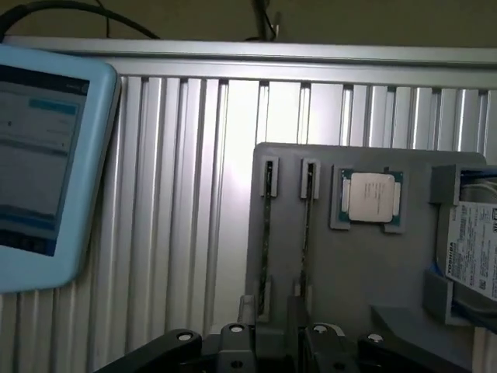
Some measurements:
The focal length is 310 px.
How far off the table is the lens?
291 mm
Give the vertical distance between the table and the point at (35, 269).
38 mm
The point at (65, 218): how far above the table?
35 mm
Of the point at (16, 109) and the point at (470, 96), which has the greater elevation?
the point at (16, 109)
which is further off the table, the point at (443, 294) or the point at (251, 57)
the point at (443, 294)
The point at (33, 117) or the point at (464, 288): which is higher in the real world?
the point at (464, 288)
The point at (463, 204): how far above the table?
46 mm
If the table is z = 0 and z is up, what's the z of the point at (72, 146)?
31 mm
